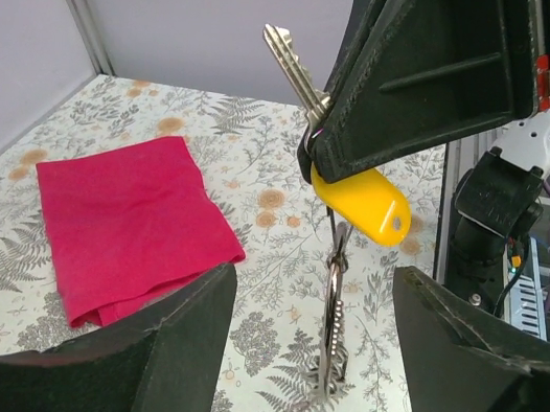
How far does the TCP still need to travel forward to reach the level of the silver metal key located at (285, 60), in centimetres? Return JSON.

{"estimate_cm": 3.8}

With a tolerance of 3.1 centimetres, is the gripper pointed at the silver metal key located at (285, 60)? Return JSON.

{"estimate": false}

